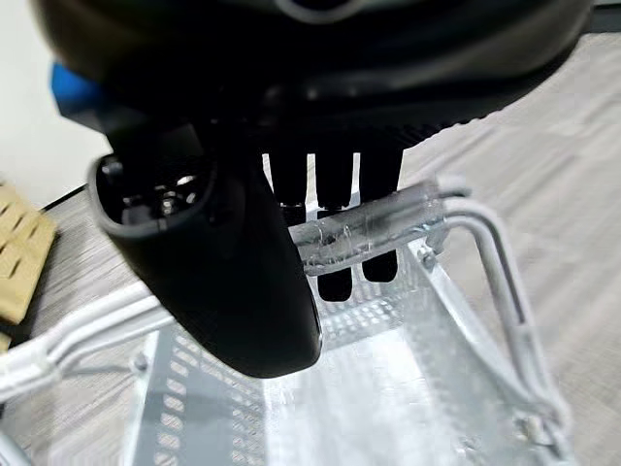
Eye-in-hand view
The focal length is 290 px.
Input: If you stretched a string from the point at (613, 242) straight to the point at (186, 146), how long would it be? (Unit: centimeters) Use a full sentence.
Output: A straight line from the point at (613, 242) to the point at (186, 146) would be 91.8 centimeters long.
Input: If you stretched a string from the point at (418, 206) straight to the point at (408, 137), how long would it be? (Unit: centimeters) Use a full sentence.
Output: A straight line from the point at (418, 206) to the point at (408, 137) would be 4.9 centimeters long.
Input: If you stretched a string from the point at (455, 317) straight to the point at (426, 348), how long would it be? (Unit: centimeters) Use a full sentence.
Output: A straight line from the point at (455, 317) to the point at (426, 348) would be 9.2 centimeters long.
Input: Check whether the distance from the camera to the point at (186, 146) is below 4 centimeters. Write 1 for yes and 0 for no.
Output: 0
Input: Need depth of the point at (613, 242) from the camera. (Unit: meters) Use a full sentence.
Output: In this image, the depth of the point at (613, 242) is roughly 0.644 meters.
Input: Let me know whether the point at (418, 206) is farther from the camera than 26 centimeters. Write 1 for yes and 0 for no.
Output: 0
